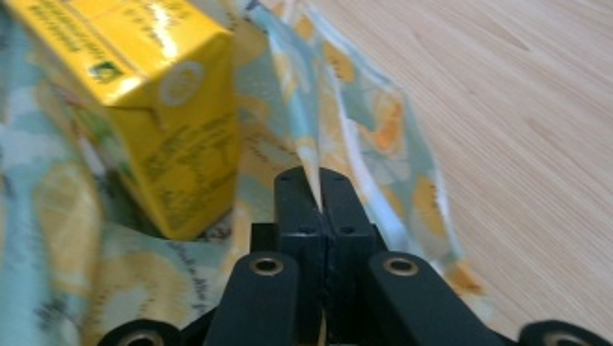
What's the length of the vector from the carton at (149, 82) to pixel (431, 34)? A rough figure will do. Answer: 23 centimeters
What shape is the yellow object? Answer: It is a rectangular box with flat sides.
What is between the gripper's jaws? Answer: A fold of the patterned fabric is between the gripper's jaws.
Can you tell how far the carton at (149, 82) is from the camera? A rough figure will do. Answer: 10 centimeters
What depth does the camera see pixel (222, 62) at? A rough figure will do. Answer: 12 centimeters
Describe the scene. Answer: A black gripper is pinching a piece of light blue fabric printed with yellow citrus fruit. A yellow carton with dark printing is on the left, against the fabric. Around them is a light surface with a wood-grain look.
